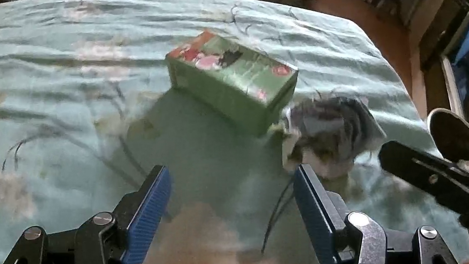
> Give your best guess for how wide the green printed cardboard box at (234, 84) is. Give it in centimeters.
My estimate is 5.3 cm.
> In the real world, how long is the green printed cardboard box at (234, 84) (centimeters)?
It's about 9.3 cm long.
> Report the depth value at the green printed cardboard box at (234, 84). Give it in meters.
Roughly 0.163 m from the viewpoint.
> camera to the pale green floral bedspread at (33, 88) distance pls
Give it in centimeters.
It's 17.0 cm away.
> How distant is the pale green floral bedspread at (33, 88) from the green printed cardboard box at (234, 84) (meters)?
Just about 0.168 m.
